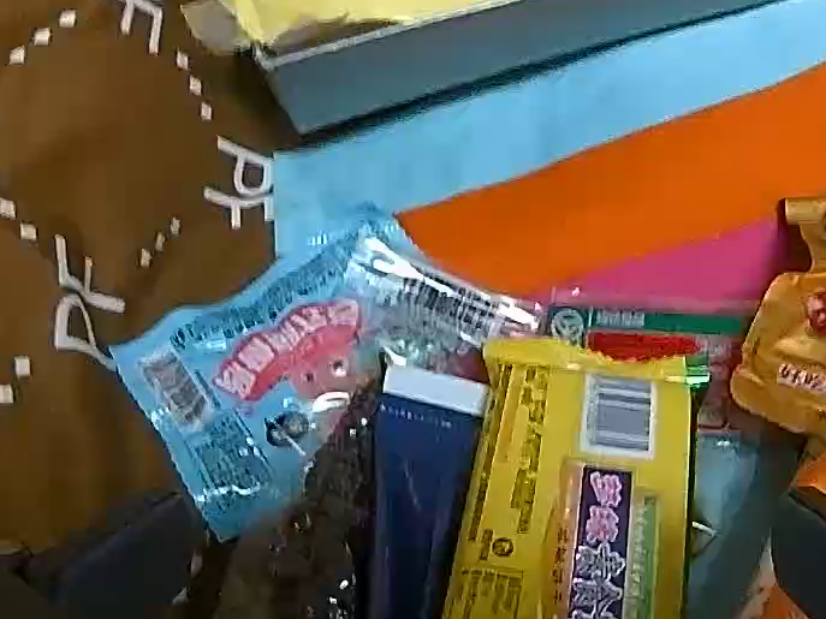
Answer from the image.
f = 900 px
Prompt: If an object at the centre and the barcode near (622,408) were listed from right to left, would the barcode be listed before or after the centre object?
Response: before

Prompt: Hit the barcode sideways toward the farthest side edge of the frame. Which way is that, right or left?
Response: left

